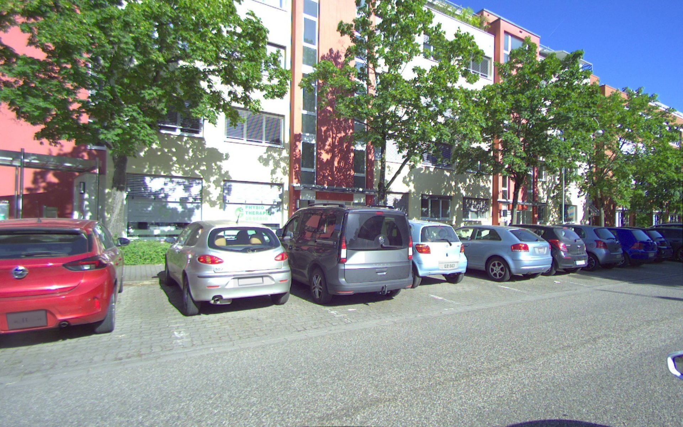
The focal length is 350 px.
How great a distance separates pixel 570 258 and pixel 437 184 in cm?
1343

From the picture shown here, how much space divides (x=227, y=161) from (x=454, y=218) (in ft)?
51.0

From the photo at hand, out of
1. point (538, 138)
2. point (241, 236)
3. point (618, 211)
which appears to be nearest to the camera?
point (241, 236)

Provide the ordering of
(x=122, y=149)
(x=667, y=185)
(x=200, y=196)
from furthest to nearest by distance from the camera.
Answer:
1. (x=667, y=185)
2. (x=200, y=196)
3. (x=122, y=149)

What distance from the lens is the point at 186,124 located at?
15.7m

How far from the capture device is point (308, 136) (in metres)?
18.3

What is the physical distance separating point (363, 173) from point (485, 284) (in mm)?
12489

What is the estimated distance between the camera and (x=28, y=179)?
17.3 metres

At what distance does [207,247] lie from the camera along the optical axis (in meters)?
5.27

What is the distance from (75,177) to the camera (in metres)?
16.1

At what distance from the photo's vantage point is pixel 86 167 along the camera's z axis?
17.1m

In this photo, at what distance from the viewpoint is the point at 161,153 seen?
49.3 ft

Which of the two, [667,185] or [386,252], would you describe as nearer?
[386,252]

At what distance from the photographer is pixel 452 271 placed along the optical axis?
28.9 feet

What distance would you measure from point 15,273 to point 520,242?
9.64 m

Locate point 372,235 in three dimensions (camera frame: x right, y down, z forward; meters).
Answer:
(0.51, 0.32, 6.19)

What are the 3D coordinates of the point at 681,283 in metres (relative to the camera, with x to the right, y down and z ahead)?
(8.87, 1.70, 9.21)

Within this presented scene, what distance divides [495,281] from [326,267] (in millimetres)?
4927

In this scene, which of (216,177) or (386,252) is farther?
(216,177)

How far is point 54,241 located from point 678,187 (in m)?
44.1

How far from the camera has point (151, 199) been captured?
49.4 feet

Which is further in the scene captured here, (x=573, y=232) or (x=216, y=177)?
(x=216, y=177)

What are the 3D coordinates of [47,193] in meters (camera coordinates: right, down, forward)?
(-15.02, -1.08, 17.72)
